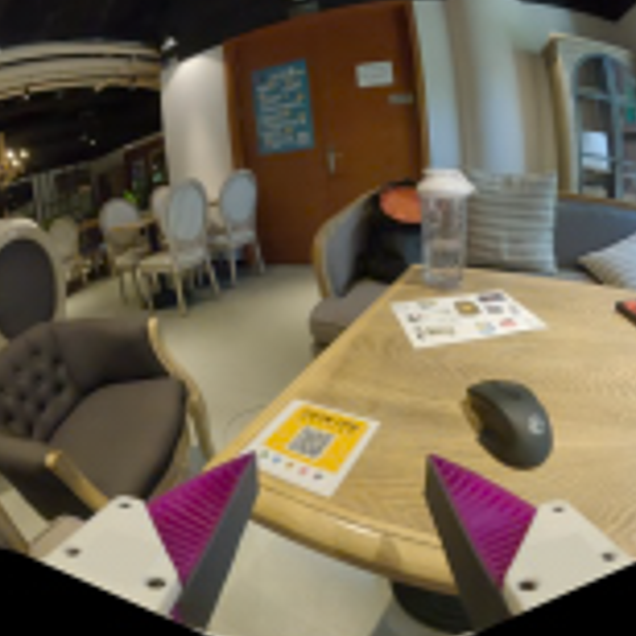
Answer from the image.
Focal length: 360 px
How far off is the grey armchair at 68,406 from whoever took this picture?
0.84 metres.
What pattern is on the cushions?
The cushions have stripes.
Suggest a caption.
A gripper reaches toward a wooden table in a café-like room.
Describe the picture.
A gripper with two magenta-padded fingers faces a wooden table holding a computer mouse, a QR code card, a sheet of stickers or pictures and a clear bottle, with upholstered seats and a wooden door beyond.
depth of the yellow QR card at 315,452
0.30 metres.
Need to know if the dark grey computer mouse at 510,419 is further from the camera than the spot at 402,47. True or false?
False.
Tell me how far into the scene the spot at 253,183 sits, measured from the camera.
3.18 metres.
